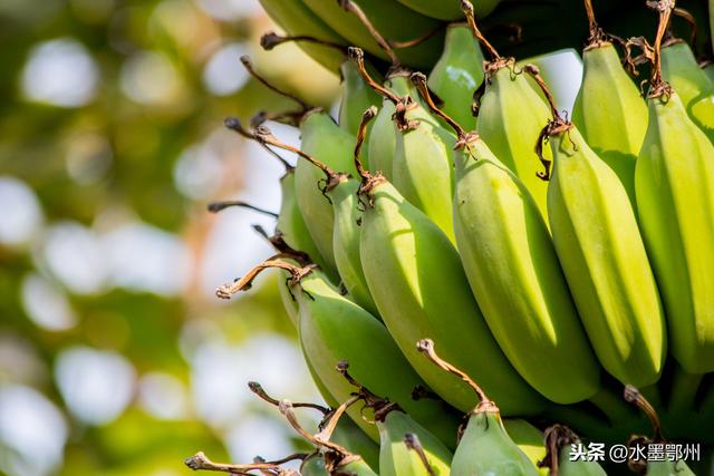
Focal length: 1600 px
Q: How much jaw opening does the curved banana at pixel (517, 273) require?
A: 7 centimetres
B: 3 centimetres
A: B: 3 centimetres
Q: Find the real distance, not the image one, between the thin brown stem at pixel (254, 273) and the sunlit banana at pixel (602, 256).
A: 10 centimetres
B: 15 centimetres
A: B: 15 centimetres
